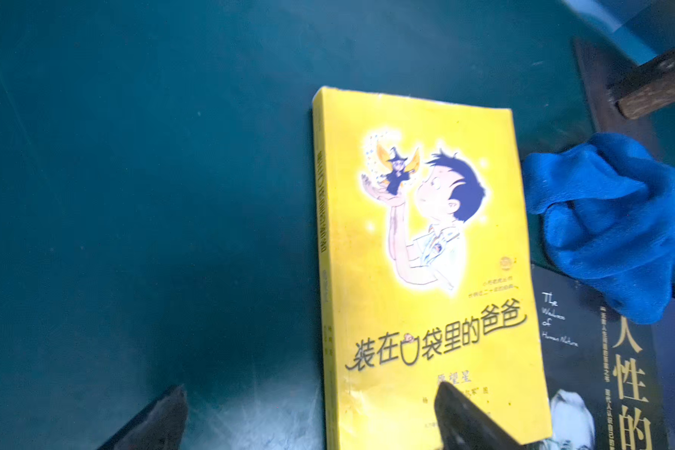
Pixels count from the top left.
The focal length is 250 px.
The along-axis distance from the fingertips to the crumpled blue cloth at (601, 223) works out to 11.3 cm.
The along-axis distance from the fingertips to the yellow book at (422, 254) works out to 6.4 cm.
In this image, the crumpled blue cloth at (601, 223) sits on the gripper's right.
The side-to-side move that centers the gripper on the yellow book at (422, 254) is 6.4 cm to the right.
